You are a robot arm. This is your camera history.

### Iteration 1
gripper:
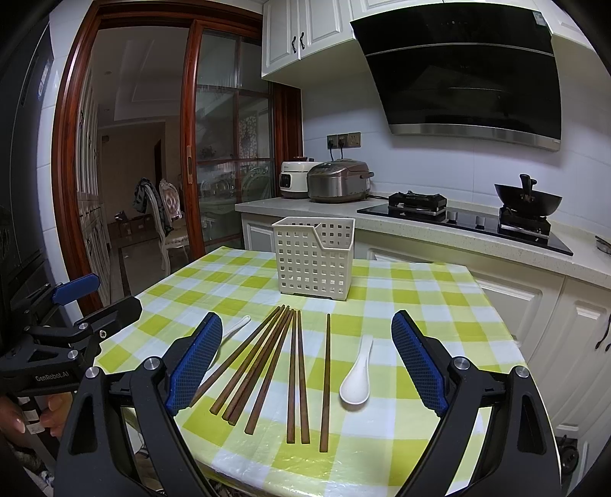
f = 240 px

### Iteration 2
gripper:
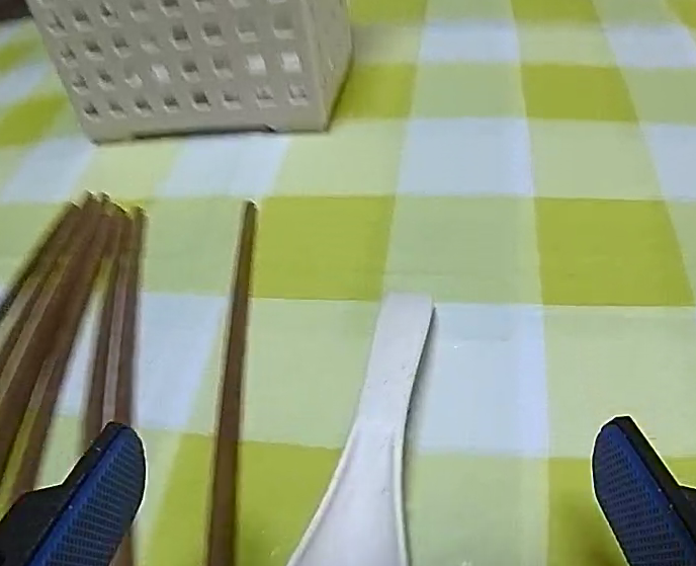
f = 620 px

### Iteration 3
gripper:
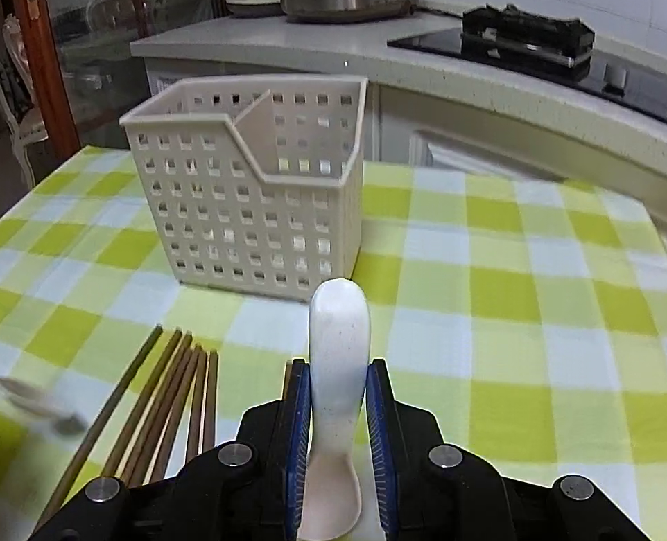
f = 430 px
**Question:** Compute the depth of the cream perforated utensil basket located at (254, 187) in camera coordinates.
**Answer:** 256 millimeters or so.

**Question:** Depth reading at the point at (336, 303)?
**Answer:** Maybe 114 millimeters.

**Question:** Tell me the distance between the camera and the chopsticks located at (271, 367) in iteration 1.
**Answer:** Somewhere near 291 millimeters.

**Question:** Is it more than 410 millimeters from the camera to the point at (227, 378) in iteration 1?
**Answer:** No.

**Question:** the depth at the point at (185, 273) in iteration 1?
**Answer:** 604 millimeters or so.

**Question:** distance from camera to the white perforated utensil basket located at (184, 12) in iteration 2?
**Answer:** About 255 millimeters.

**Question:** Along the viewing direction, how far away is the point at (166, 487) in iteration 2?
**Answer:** It's roughly 182 millimeters from the lens.

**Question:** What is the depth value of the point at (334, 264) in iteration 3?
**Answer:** 284 millimeters, roughly.

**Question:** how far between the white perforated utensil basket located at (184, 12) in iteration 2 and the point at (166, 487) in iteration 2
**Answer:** It comes to 199 millimeters.

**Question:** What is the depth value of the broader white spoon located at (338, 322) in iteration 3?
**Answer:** Approximately 114 millimeters.

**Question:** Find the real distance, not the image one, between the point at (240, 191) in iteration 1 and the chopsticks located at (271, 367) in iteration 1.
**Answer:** approx 1401 millimeters

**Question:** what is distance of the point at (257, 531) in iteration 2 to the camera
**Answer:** It's about 168 millimeters away.

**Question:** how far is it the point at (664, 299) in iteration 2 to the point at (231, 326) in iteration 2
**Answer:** About 155 millimeters apart.

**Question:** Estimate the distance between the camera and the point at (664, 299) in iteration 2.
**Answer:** About 200 millimeters from the camera.

